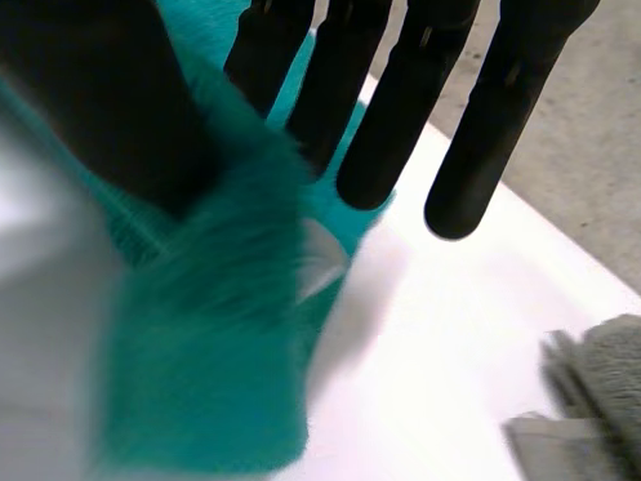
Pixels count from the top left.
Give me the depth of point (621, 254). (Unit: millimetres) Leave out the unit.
523
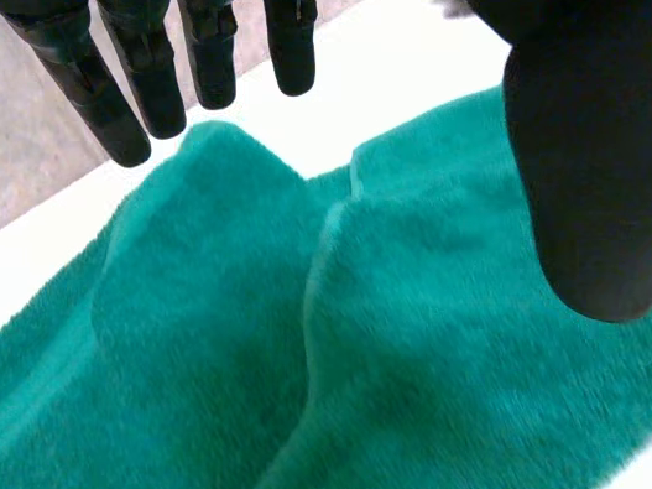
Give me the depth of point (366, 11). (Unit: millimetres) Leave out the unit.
797
